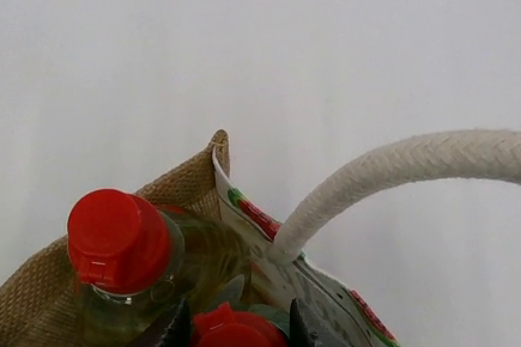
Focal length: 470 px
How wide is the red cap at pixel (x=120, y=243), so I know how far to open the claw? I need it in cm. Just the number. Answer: 3.0
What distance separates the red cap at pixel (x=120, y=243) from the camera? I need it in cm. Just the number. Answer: 12.6
